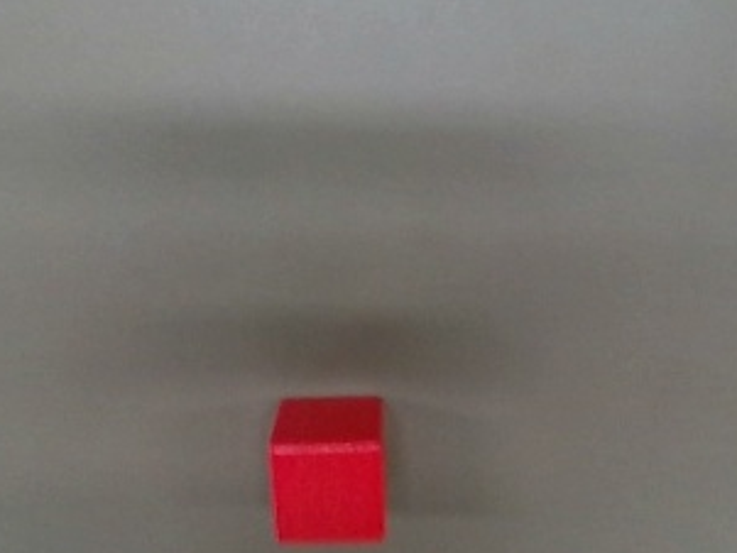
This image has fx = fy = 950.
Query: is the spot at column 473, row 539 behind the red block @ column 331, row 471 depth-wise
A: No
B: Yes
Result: B
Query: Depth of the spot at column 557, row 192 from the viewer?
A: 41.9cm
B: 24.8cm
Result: A
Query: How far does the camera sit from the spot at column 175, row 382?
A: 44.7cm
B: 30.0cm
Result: A
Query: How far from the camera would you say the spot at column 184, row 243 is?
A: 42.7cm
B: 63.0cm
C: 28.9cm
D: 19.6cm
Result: A
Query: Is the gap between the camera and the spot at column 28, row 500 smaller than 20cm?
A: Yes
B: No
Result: B
